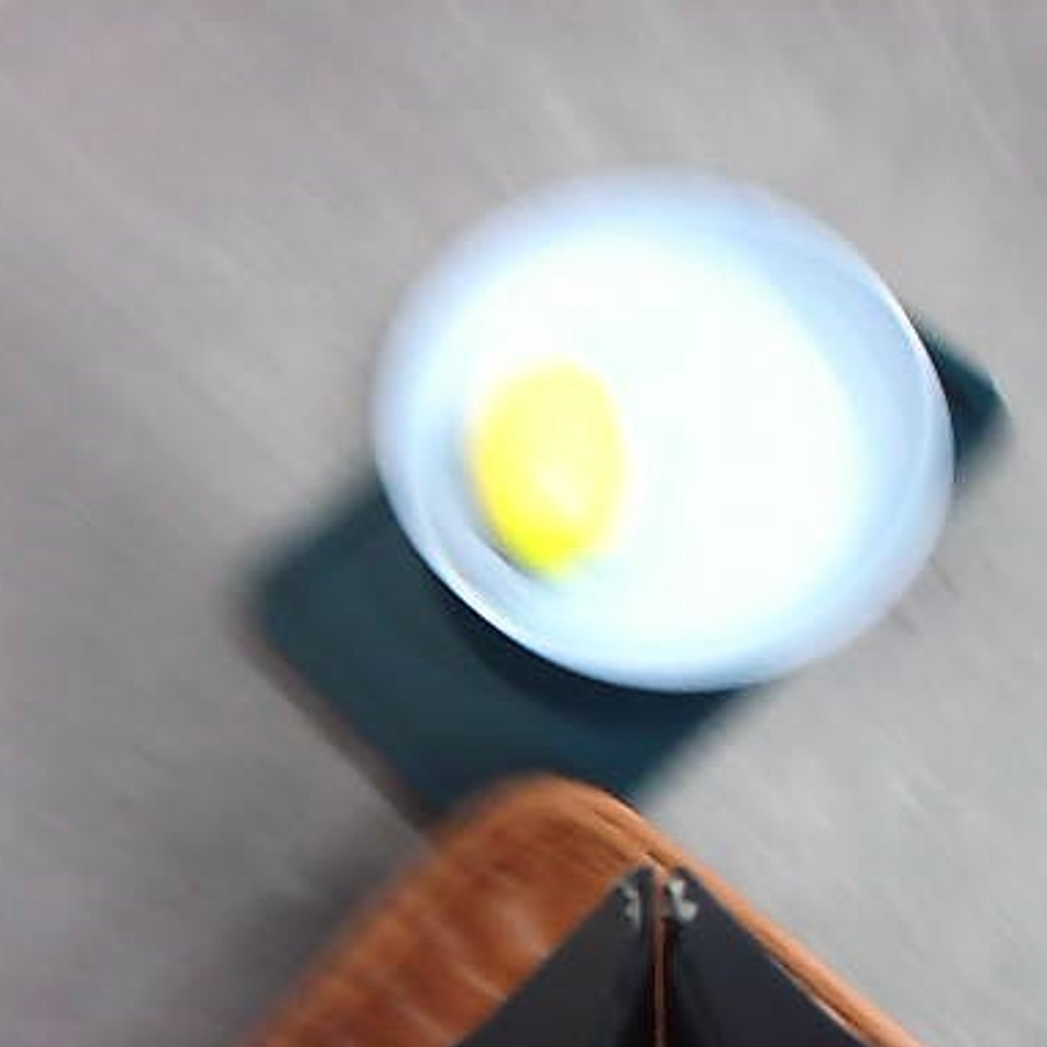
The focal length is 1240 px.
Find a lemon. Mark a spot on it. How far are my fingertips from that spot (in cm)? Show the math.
Where the fingertips would meet: at (658, 910), depth ≈ 13.3 cm
Lemon: at (544, 439), depth ≈ 42.7 cm
Ahead = object depth − fingertip depth = 42.7 − 13.3 = 29.4 cm
Right of the fingertips ≈ -4.0 cm
Down from the fingertips ≈ -10.2 cm
Straight-line distance = √(ahead² + right² + down²) = √(29.4² + (-4.0)² + (-10.2)²) = 31.4 cm
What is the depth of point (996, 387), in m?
0.502
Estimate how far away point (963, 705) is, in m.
0.445
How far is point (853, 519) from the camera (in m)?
0.474
